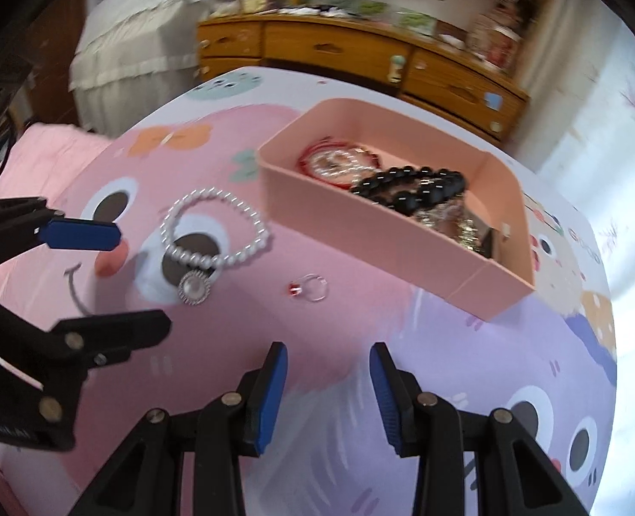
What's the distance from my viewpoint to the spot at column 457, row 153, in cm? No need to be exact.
roughly 19 centimetres
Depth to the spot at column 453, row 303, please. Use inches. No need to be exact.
roughly 6 inches
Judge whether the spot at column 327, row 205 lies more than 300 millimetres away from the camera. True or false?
false
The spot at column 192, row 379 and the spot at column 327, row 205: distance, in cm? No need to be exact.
roughly 12 centimetres
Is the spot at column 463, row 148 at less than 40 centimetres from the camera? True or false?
true
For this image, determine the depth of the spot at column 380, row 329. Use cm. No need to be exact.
roughly 14 centimetres
